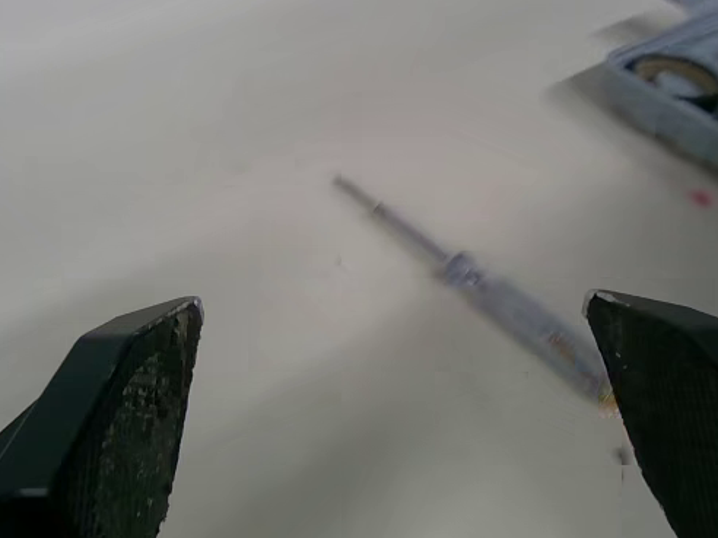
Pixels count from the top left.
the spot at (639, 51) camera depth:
28.8 centimeters
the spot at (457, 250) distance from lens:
20.4 centimeters
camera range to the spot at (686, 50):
29.7 centimeters
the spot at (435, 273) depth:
19.7 centimeters
